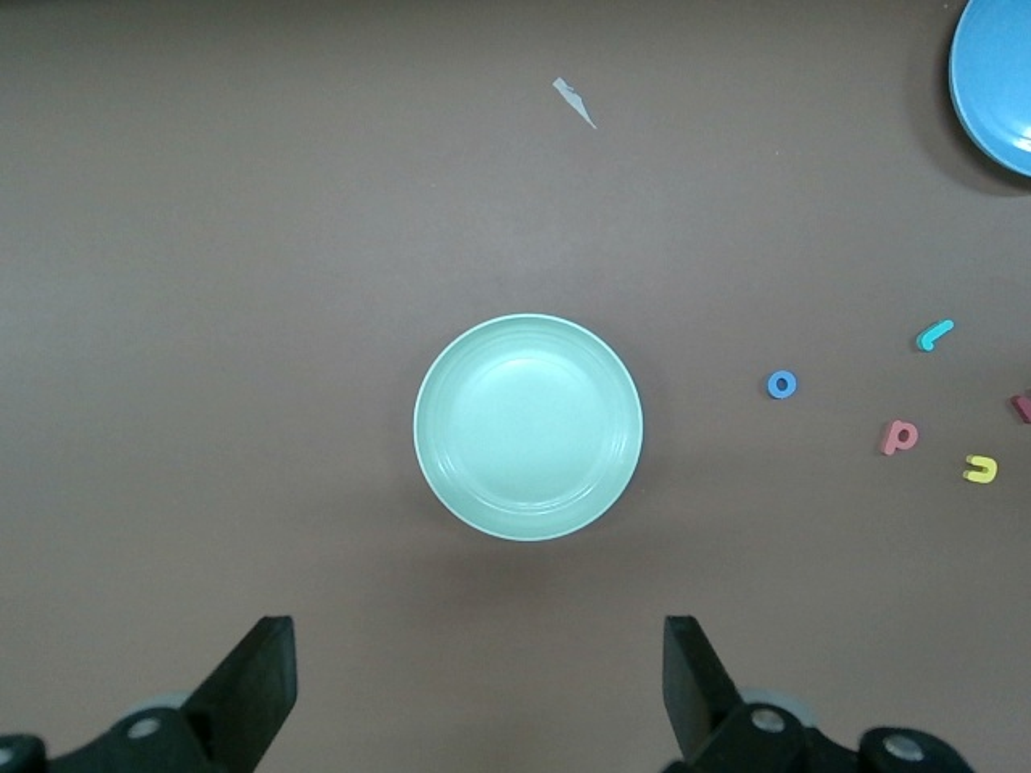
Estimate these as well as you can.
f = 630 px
Q1. Tell me the distance from the camera to the plate at pixel (x=527, y=406). Report lengths in meters.
A1. Approximately 0.558 meters

Q2. How wide does the plate at pixel (x=527, y=406) measure? Report lengths in meters.
A2. Approximately 0.196 meters

